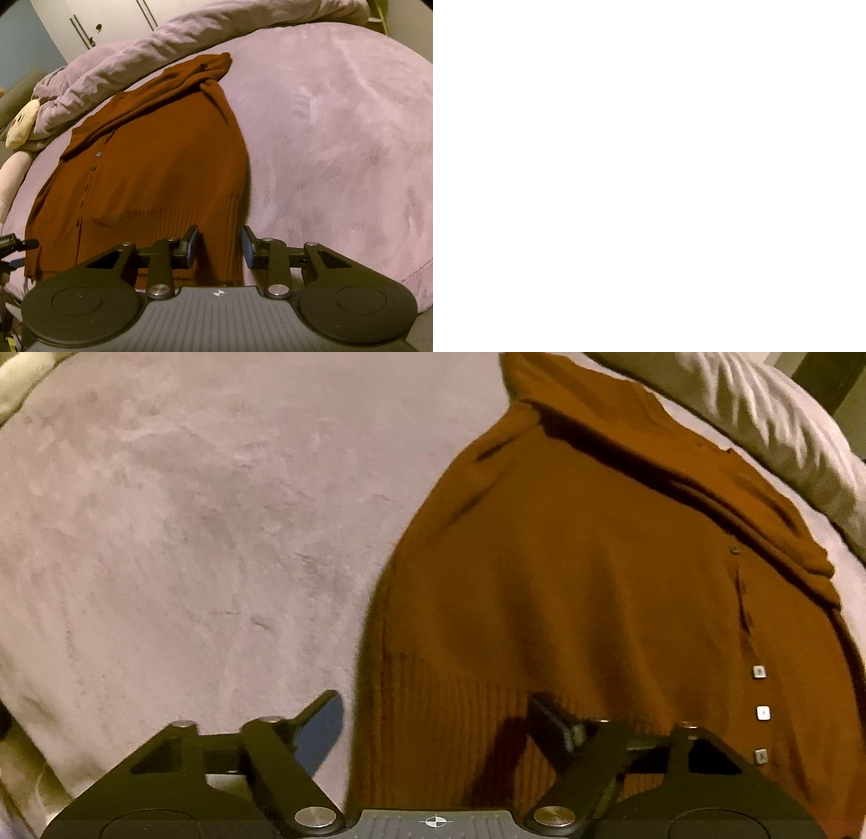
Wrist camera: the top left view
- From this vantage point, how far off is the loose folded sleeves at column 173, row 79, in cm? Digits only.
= 34.3
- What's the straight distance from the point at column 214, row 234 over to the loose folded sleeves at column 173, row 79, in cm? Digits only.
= 32.1
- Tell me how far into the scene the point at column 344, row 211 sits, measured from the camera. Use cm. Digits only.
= 14.4
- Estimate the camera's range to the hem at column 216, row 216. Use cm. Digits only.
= 14.7
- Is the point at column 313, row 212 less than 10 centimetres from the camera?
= no
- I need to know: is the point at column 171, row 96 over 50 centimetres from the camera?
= no
